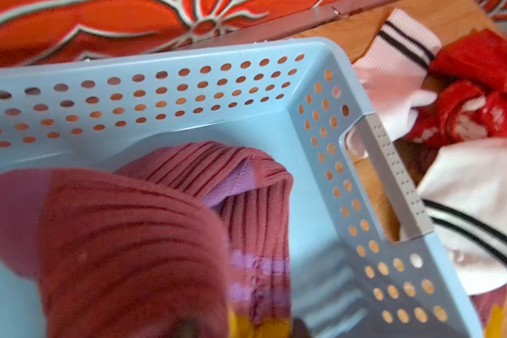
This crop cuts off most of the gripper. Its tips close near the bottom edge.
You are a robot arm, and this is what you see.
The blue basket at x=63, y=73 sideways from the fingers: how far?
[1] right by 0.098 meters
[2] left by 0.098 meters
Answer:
2
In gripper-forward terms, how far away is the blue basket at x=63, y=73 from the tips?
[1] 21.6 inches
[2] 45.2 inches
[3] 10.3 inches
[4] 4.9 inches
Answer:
4
